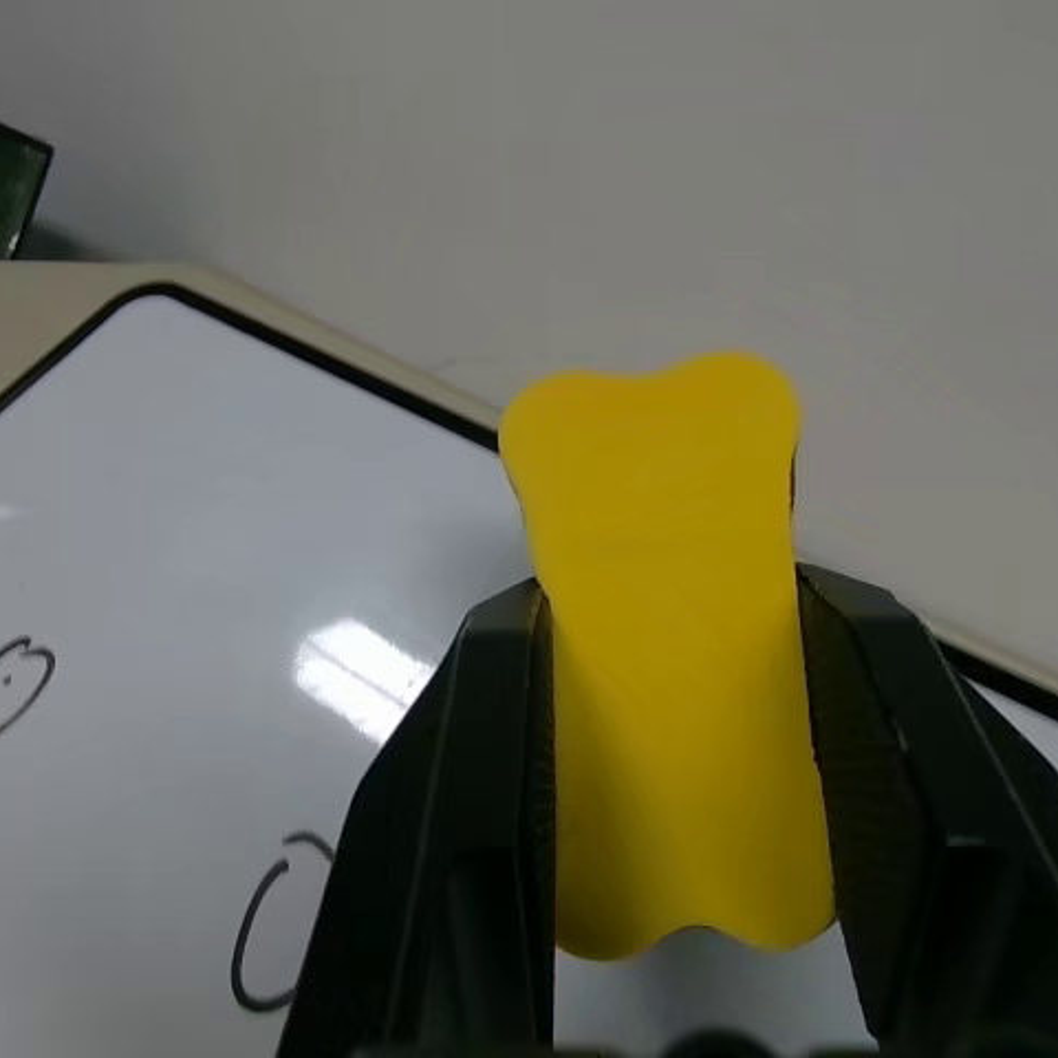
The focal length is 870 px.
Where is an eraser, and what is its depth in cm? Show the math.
Location: (671, 660)
Edges: (645, 372), (686, 928)
Apparent span = √((686 - 645)² + (928 - 372)²) = 558 px
True span ≈ 6.3 cm
Distance from the camera = focal length × true span / apparent span = 870 × 6.3 / 558 = 9.8 cm
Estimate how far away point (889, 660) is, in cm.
7.7
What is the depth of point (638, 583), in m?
0.10
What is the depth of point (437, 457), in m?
0.17
